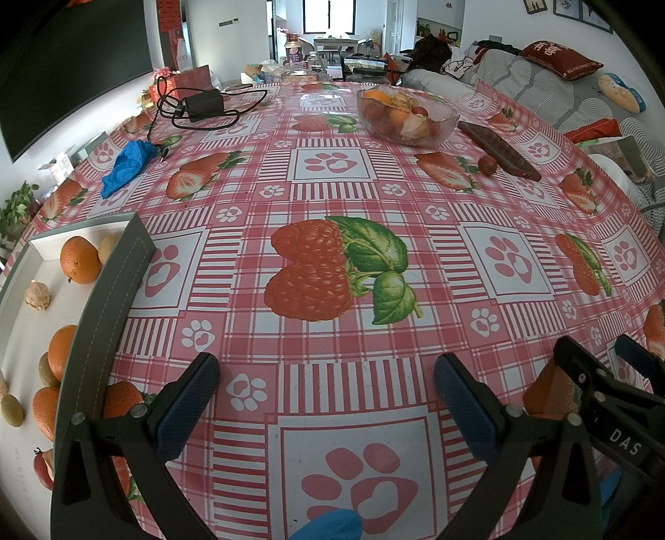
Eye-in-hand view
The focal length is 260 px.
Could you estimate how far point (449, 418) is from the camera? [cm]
The depth is 9.5 centimetres.
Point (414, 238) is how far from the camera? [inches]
Somewhere near 6.3 inches.
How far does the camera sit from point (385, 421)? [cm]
Estimated at 9.7 centimetres.
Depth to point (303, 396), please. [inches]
Roughly 4.1 inches.
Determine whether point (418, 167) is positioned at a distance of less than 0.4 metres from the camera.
Yes
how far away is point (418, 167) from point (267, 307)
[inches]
Estimated: 7.8 inches.
